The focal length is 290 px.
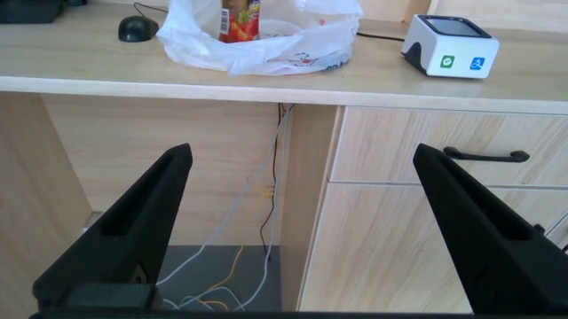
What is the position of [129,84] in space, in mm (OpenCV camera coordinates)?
(-196, -101, 360)

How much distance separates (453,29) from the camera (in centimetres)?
42.7

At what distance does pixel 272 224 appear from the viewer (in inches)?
46.57

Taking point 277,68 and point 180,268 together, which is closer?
point 277,68

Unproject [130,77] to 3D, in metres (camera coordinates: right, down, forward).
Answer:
(-0.201, -0.113, 0.371)

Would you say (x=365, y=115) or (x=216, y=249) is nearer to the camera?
(x=365, y=115)

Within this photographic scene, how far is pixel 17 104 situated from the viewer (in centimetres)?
75.6

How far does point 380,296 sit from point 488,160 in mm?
419

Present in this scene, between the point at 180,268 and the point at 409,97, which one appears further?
the point at 180,268

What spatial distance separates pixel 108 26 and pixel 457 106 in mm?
613

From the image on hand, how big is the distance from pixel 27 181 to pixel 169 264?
22.83 inches

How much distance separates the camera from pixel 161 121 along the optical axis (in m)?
0.89

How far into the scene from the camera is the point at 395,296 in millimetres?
698

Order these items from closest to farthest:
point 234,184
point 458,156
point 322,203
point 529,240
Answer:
1. point 529,240
2. point 458,156
3. point 322,203
4. point 234,184

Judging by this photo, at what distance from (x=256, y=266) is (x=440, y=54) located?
1027mm

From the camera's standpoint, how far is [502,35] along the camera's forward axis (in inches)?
24.81

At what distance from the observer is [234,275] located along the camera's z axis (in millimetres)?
1164

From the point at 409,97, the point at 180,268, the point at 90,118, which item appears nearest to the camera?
the point at 409,97

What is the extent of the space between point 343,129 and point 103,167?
94.0cm

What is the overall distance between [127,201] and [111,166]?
1067mm

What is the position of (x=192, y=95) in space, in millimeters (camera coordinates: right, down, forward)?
(-120, -90, 373)

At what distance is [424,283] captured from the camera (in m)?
0.68

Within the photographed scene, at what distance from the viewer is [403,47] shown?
48.8 cm
